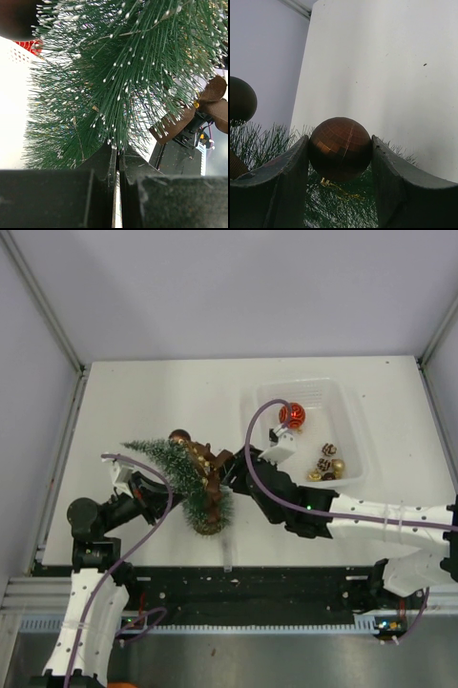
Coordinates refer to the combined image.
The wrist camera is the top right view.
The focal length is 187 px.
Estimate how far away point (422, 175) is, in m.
0.077
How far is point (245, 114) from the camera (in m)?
0.155
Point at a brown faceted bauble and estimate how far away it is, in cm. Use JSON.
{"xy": [340, 148], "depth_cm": 12.2}
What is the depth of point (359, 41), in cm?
49.2
